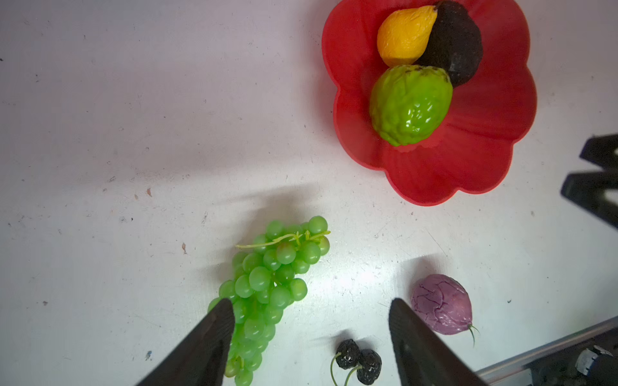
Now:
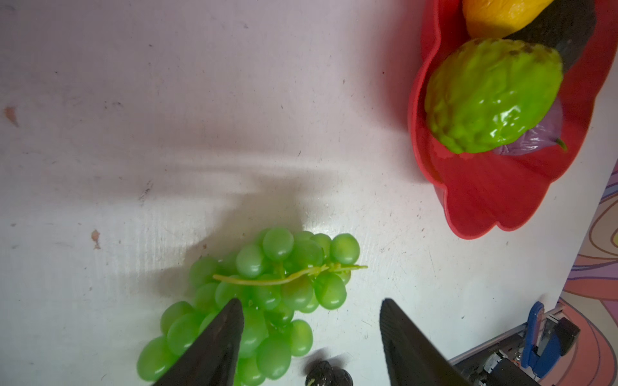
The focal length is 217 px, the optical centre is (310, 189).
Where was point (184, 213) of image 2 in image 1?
[225, 227]
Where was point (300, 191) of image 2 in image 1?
[293, 201]
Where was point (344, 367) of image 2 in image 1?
[374, 349]
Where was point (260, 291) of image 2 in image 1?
[265, 257]
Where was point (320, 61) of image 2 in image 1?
[286, 120]
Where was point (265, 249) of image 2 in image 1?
[267, 234]
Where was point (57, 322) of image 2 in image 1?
[170, 299]
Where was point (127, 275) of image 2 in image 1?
[201, 269]
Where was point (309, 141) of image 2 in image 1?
[291, 168]
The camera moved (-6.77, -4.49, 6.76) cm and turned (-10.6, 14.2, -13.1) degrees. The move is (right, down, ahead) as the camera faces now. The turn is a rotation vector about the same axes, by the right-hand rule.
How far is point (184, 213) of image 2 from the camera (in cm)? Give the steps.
Same point in image 1: (225, 227)
Lens distortion: small
With the camera's turn undone = (225, 227) rotated by (10.6, -14.2, 13.1) degrees = (153, 159)
Disparity in y = 159 - 213 = -54 px
Pixels from centre = 159 - 189 = -30 px
Depth = (focal length * move down - pixels from centre * move ahead) / disparity = (217 * (-4.49) - (-30) * 6.76) / (-54) = (-974.33 - (-202.8)) / (-54) = -771.53 / (-54) = 14.3 cm
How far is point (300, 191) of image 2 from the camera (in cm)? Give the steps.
Same point in image 1: (293, 201)
Lens distortion: small
With the camera's turn undone = (293, 201) rotated by (10.6, -14.2, 13.1) degrees = (239, 149)
Disparity in x = 239 - 300 = -61 px
Pixels from centre = 239 - 310 = -71 px
Depth = (focal length * move right - pixels from centre * move ahead) / disparity = (217 * (-6.77) - (-71) * 6.76) / (-61) = (-1469.09 - (-479.96)) / (-61) = -989.13 / (-61) = 16.2 cm
